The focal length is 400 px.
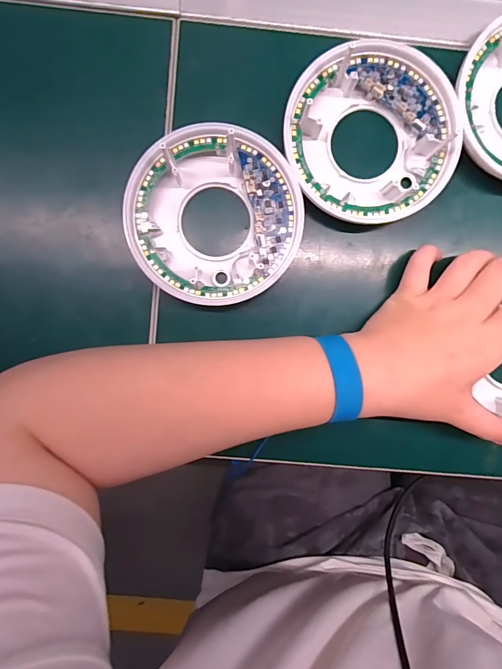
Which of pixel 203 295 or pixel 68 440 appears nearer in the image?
pixel 68 440

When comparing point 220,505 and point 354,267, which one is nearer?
point 354,267

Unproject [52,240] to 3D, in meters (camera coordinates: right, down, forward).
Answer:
(-0.162, -0.077, 0.326)

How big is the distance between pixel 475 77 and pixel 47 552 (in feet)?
1.434

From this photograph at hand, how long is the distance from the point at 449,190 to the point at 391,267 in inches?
3.01

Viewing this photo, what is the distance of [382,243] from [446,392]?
0.128 m

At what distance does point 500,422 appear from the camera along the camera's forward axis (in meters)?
0.296

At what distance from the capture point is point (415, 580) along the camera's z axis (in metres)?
0.406

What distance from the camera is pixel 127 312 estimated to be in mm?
324

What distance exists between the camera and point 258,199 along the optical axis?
30.6 centimetres

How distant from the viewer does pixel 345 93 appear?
0.316 m

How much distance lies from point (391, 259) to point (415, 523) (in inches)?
11.86

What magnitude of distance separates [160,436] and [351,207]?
222 mm

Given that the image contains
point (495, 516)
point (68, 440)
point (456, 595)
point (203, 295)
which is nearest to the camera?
point (68, 440)

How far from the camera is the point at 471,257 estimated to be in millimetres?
296

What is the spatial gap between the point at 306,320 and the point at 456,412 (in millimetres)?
129

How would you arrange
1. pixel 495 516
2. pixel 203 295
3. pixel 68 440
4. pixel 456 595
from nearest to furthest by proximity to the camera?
pixel 68 440, pixel 203 295, pixel 456 595, pixel 495 516

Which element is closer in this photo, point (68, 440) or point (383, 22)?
point (68, 440)

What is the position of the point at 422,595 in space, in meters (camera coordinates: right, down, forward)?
(0.164, 0.250, 0.382)

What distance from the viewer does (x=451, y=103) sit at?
0.987ft

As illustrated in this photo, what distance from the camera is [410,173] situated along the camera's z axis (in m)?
0.317

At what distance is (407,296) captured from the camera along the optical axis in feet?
1.004

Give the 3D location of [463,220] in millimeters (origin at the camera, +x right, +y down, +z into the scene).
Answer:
(174, -94, 328)
